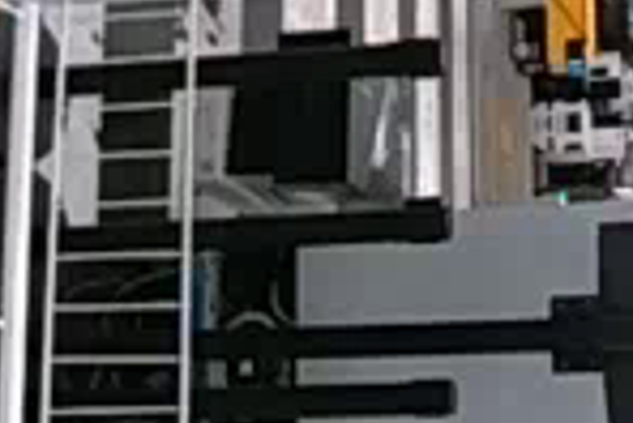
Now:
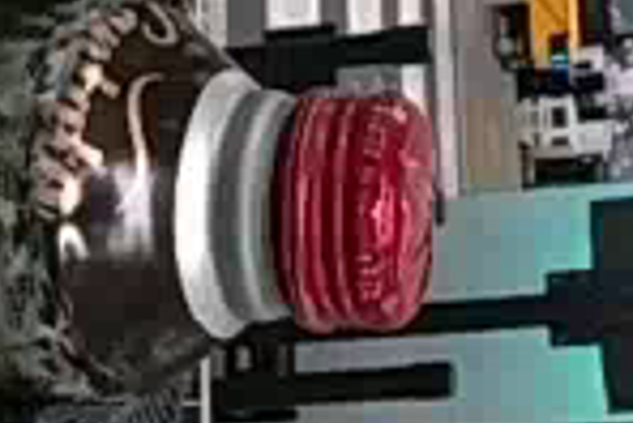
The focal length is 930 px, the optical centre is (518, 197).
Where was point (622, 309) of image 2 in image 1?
[626, 338]
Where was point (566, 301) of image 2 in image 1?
[569, 327]
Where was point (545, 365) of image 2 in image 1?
[546, 389]
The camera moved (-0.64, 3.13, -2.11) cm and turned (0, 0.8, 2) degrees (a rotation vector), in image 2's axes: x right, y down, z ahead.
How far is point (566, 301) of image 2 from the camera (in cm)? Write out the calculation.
Match in image 1: (569, 327)
Lens distortion: small
Corrected for the turn = (569, 327) rotated by (0, -0.8, -2) degrees = (560, 325)
Disparity in y = 325 - 301 = 24 px
Pixels from centre = 325 - 197 = 128 px
Depth = (focal length * move down - pixels from centre * move ahead) / disparity = (930 * 3.13 - 128 * (-2.11)) / 24 = (2910.9 - (-270.08)) / 24 = 3180.98 / 24 = 132.5 cm
